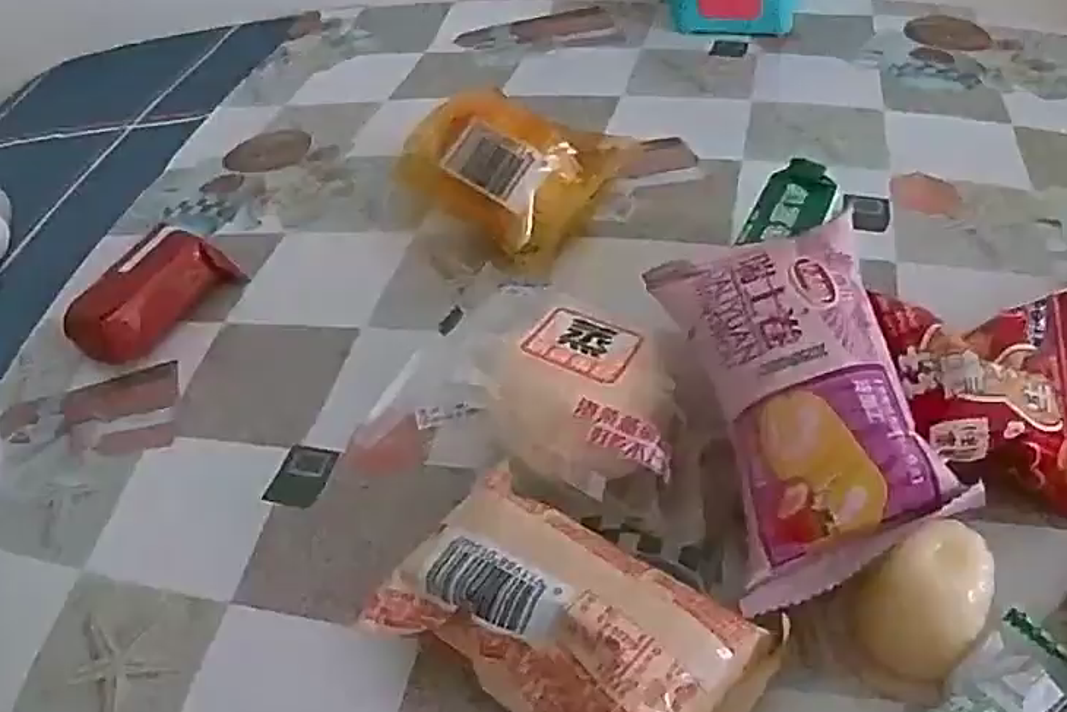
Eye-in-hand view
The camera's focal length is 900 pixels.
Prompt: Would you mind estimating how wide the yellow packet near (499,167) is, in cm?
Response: Approximately 4.9 centimetres.

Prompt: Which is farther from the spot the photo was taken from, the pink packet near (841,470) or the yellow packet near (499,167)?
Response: The yellow packet.

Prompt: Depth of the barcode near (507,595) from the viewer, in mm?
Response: Approximately 211 millimetres.

